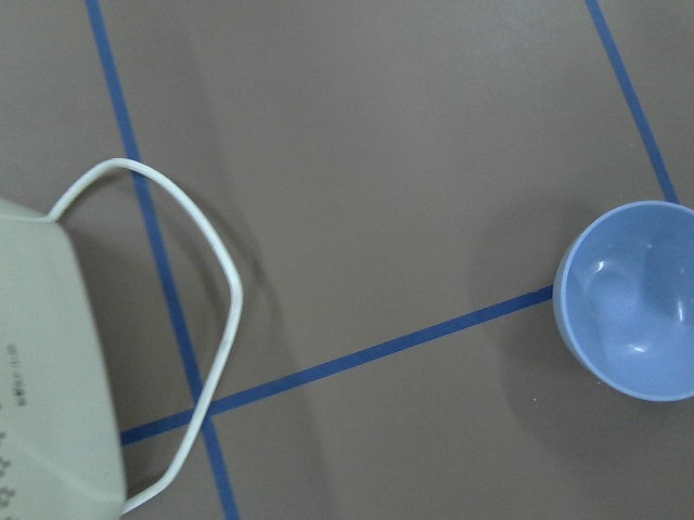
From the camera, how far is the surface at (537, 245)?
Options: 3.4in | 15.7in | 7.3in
15.7in
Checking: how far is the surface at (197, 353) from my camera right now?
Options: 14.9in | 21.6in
14.9in
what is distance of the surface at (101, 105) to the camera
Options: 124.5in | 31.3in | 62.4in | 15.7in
15.7in
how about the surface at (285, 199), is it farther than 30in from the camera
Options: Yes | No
No
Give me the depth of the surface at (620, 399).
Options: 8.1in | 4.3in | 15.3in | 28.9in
15.3in
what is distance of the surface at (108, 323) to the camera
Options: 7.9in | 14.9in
14.9in
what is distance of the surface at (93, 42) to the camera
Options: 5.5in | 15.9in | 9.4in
15.9in
